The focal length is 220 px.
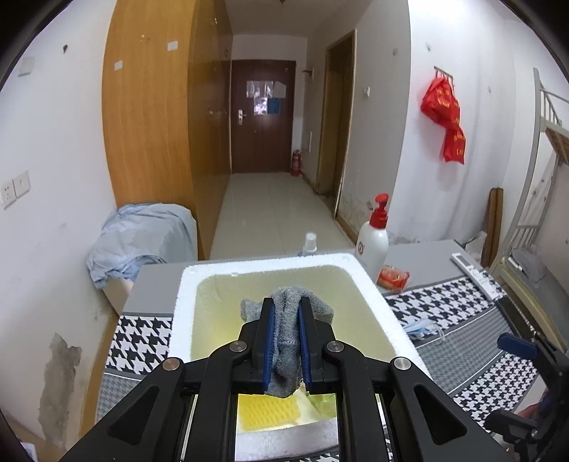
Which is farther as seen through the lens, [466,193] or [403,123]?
[466,193]

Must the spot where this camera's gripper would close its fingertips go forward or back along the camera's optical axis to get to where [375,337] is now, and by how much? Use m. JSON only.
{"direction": "forward", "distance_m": 0.027}

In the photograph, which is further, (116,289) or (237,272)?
(116,289)

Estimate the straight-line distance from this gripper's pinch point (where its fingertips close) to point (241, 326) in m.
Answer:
0.13

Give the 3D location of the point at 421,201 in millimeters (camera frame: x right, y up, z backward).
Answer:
(986, 333, -1356)

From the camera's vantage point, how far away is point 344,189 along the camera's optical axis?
2046 millimetres

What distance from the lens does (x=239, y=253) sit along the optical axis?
5.712ft

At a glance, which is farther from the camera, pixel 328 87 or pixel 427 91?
pixel 328 87

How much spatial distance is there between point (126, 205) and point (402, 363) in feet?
5.11

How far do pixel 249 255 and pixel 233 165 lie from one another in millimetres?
2392

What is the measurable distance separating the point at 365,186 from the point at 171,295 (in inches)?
64.66

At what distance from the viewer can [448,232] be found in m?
1.58

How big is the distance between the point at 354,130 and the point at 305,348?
6.584 feet

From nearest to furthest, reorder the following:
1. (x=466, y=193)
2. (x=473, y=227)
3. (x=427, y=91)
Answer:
(x=427, y=91) < (x=466, y=193) < (x=473, y=227)

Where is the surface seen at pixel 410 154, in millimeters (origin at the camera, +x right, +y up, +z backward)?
(796, 594, -1140)

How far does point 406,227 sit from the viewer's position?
1466 mm

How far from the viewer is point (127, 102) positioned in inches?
31.03

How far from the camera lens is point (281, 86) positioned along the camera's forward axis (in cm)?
283.9

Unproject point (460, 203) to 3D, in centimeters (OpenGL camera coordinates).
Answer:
(150.0, 38.0, -141.6)

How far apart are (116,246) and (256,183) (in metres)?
2.53

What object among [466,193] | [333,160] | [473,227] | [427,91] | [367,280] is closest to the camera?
[367,280]

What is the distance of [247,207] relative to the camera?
2483 mm

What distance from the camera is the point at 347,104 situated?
1778 mm

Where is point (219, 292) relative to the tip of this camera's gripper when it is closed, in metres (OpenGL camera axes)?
(-0.066, -0.010, -0.077)

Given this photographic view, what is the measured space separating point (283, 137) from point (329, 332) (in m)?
3.78

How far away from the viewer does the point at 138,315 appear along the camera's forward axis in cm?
32.2

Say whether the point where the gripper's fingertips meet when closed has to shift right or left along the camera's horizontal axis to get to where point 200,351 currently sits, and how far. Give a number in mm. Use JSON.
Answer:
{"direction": "left", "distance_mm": 66}
